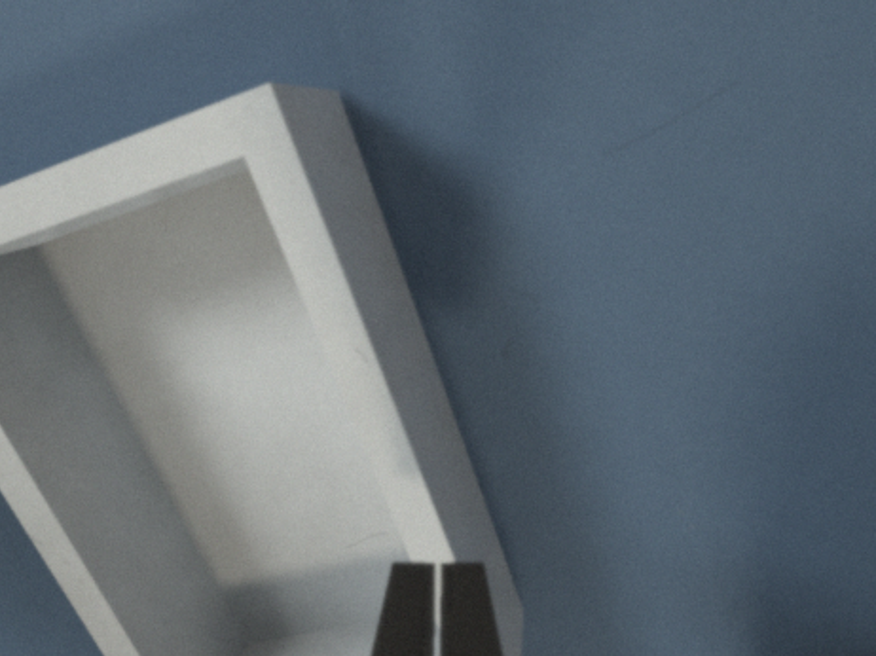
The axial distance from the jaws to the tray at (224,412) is 0.047m.
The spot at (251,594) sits 0.135m from the camera.
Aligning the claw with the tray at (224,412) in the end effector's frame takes 0.040m left and 0.002m up.
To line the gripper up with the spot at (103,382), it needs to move 0.062m left.
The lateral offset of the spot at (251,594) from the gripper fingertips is 0.040m left.
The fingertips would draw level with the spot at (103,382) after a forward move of 0.049m.
